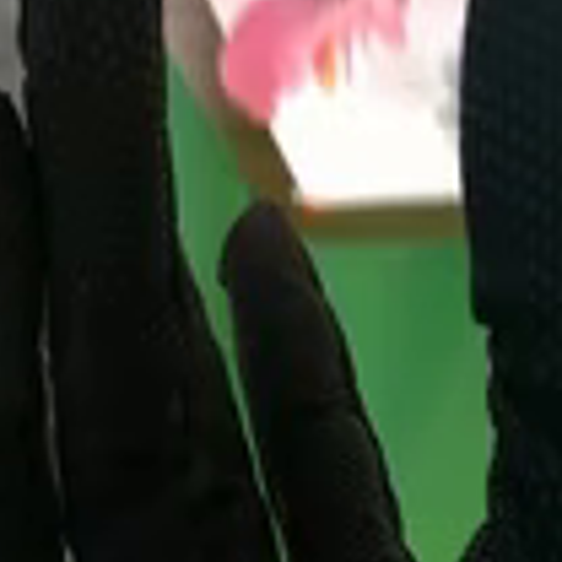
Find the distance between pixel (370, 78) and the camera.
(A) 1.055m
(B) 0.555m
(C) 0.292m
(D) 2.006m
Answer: C
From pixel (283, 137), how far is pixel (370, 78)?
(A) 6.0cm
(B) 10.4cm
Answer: A
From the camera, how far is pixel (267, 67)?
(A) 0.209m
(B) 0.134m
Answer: A
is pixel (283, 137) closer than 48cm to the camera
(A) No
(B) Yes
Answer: B
